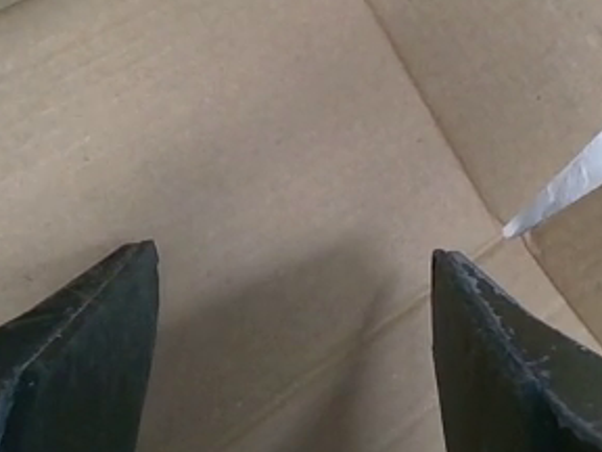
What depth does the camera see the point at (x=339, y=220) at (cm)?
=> 16.7 centimeters.
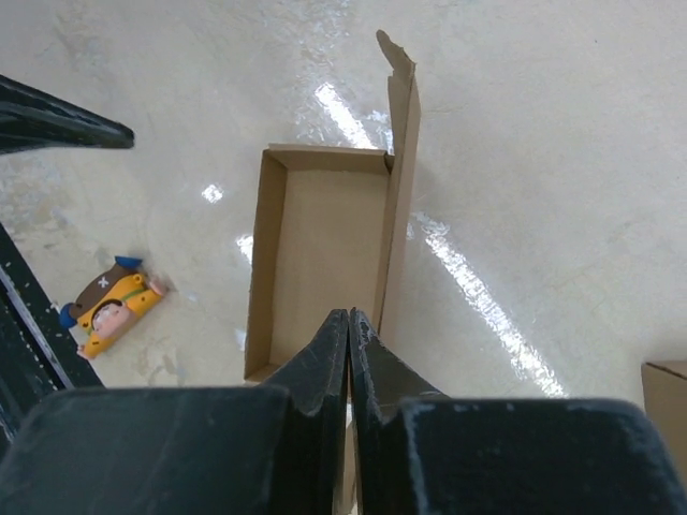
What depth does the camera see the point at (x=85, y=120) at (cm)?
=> 14.8 centimeters.
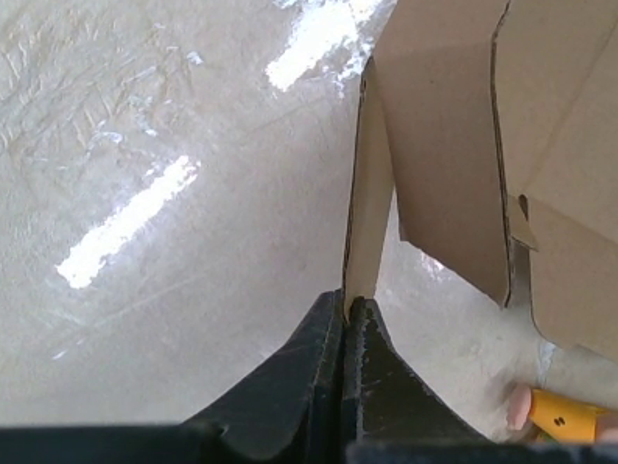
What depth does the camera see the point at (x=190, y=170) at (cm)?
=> 22.4 centimeters.
